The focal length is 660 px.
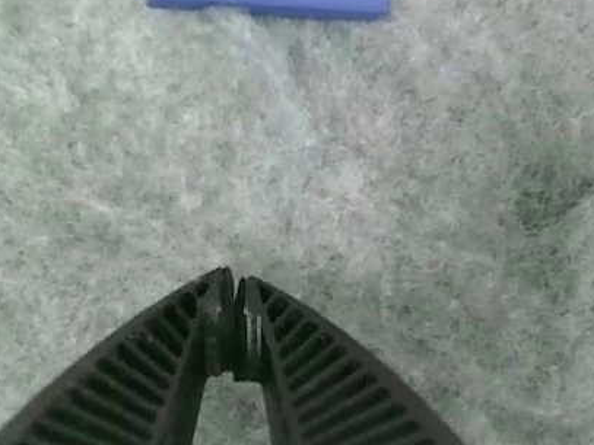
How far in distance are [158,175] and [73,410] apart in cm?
5.4

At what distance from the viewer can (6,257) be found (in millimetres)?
126

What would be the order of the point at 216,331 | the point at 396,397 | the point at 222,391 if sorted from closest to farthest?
the point at 396,397
the point at 216,331
the point at 222,391

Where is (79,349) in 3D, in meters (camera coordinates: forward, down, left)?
(0.128, 0.024, 0.042)

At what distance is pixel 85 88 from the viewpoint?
0.128 metres

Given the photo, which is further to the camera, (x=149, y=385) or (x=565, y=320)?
(x=565, y=320)

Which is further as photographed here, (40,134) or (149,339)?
(40,134)

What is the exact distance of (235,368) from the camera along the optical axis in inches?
4.76

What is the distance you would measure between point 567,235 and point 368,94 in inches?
2.17

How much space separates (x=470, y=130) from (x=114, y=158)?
0.077 meters

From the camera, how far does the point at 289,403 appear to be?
0.094 metres

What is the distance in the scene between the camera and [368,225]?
5.52 inches

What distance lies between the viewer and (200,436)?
0.438 ft

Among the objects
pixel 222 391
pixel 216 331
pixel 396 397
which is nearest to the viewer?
pixel 396 397

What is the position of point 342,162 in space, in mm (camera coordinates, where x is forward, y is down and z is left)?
(139, -13, -10)

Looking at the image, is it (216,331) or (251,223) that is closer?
(216,331)

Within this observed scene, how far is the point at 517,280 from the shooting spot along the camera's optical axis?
0.482 feet

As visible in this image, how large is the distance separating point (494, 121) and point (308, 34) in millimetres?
46

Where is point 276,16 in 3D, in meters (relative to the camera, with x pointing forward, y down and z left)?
(0.135, -0.043, 0.004)

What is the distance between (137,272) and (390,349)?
0.180 feet

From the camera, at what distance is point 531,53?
0.486 ft

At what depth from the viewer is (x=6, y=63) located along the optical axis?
0.125 meters

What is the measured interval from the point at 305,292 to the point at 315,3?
59 mm
